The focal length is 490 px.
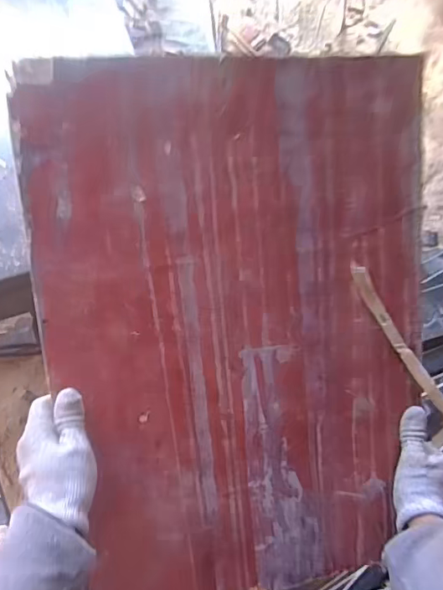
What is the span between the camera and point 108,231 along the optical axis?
0.482 m

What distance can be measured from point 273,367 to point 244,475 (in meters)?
0.131

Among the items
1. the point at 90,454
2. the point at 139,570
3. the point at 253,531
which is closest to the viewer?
the point at 90,454

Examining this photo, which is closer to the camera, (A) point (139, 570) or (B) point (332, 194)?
(A) point (139, 570)

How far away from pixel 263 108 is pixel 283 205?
0.321 feet

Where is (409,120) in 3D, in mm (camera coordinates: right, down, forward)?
(205, -189, 604)

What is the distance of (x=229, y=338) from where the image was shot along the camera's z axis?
54.0cm

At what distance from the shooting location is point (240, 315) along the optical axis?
1.777ft

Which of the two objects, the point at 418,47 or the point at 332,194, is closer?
the point at 332,194

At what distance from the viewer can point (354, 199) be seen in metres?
0.589

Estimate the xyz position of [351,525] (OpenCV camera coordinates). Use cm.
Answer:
(16.6, 30.0, 62.1)

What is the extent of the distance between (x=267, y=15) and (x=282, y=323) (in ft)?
5.454

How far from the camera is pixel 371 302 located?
1.962 feet

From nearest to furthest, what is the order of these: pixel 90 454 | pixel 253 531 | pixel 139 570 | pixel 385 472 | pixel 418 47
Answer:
pixel 90 454 < pixel 139 570 < pixel 253 531 < pixel 385 472 < pixel 418 47

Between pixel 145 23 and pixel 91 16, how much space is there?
907 millimetres

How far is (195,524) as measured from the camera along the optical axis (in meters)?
0.531

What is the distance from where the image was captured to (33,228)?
0.458 metres

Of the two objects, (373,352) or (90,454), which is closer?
(90,454)

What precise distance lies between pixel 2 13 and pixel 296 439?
81.1 centimetres

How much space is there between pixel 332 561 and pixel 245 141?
20.34 inches

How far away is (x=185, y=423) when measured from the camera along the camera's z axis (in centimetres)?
52.0

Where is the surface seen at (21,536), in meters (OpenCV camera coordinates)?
(-0.172, 0.208, 0.382)

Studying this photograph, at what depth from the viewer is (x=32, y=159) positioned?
454mm
